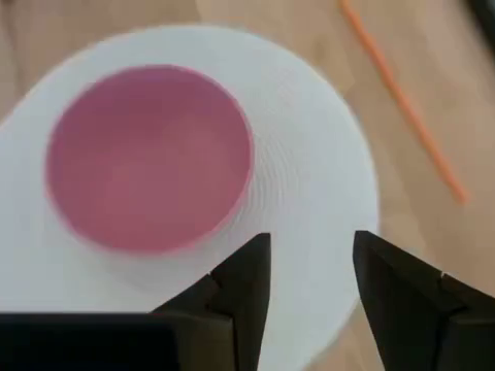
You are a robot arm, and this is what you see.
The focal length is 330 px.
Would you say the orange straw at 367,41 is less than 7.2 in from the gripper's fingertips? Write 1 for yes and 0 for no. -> 0
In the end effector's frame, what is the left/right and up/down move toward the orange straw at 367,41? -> 3.4 in right; 3.1 in up
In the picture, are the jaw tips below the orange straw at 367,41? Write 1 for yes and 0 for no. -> 1
